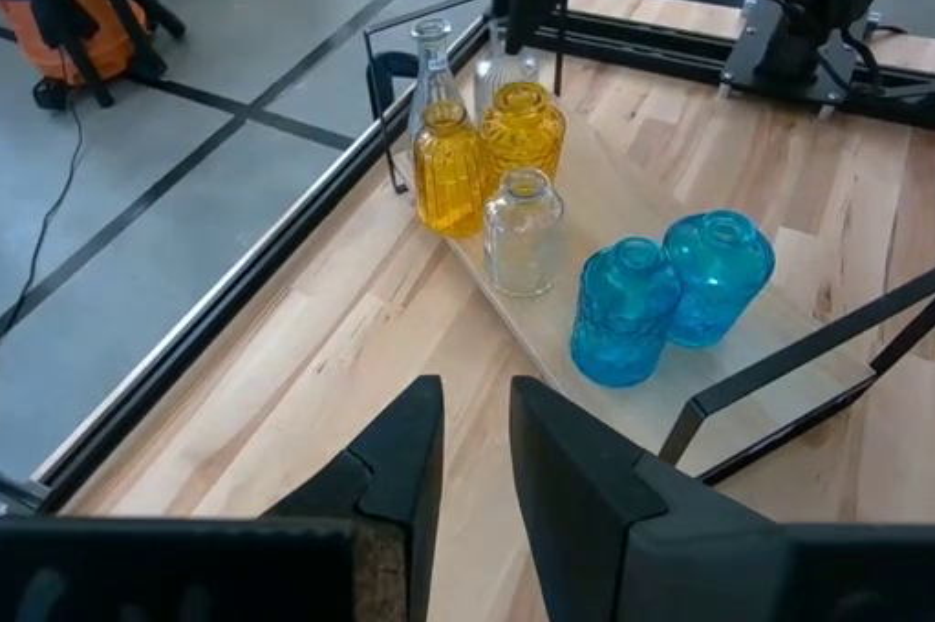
Input: The yellow vase at (454,187): how long? [inches] No need to be exact.
Output: about 4 inches
Input: will need to grip the blue vase at (630,284), how wide is it
[inches] No need to be exact.
Output: about 2 inches
Input: How far would I have to move to get from the amber vase at (524,123) to the yellow vase at (454,187) in a straight line? [inches] No need to be exact.
Output: about 3 inches
Input: Looking at the yellow vase at (454,187), how wide is it? [inches] No need to be exact.
Output: about 2 inches
Input: Which is the far one, the blue vase at (630,284) or the yellow vase at (454,187)?
Output: the yellow vase
